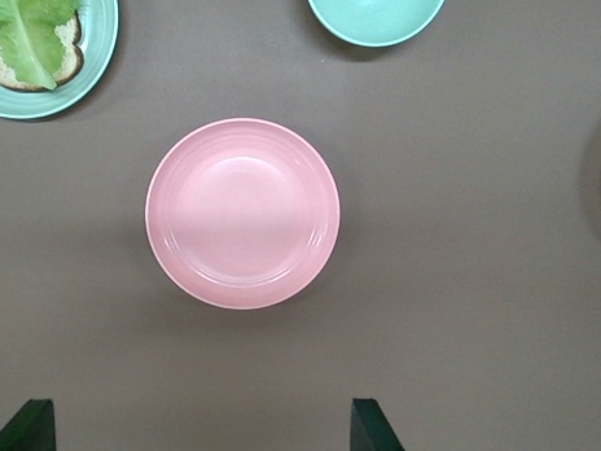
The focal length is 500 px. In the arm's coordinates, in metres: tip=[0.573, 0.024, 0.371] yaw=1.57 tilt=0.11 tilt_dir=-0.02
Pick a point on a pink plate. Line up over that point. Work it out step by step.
Pink plate: pixel (241, 202)
Going straight down, the gripper lands at: (226, 208)
Offset right in the picture ≈ 0.015 m
Offset up in the picture ≈ 0.006 m
Picture right, in the arm's axes = (cos(yaw), sin(yaw)) = (cos(1.57), sin(1.57)) = (0.001, 1.000)
Picture up, in the arm's axes = (-sin(yaw), cos(yaw)) = (-1.000, 0.001)
Move = offset right * picture right + offset up * picture up = 0.015 * (0.001, 1.000) + 0.006 * (-1.000, 0.001) = (-0.006, 0.015) m
New position = tip + move = (0.573, 0.024) + (-0.006, 0.015) = (0.567, 0.039) m
Distance to move = sqrt((-0.006)^2 + 0.015^2) = 0.016 m
Lined up before moving (within 0.02 m)? 0.016 < 0.02, so yes
